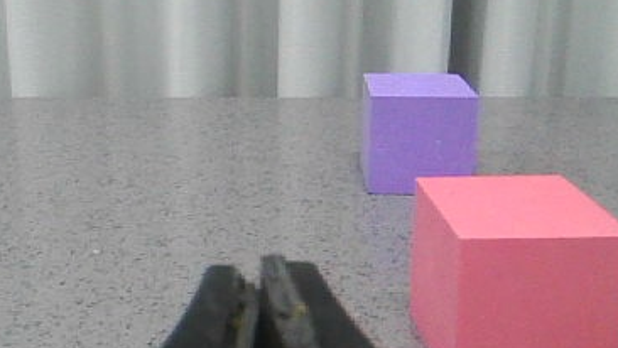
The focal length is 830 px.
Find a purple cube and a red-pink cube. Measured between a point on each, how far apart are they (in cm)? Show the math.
Purple cube: pixel (417, 115), depth ≈ 47.5 cm
Red-pink cube: pixel (519, 259), depth ≈ 28.4 cm
Gap in the image plane ≈ 5.2 cm
Depth gap = 47.5 - 28.4 = 19.1 cm
Total distance = sqrt(gap in the image plane^2 + depth gap^2) = sqrt(5.2^2 + 19.1^2) = 19.8 cm
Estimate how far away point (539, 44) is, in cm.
73.0
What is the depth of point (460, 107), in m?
0.47
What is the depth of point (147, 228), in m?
0.44
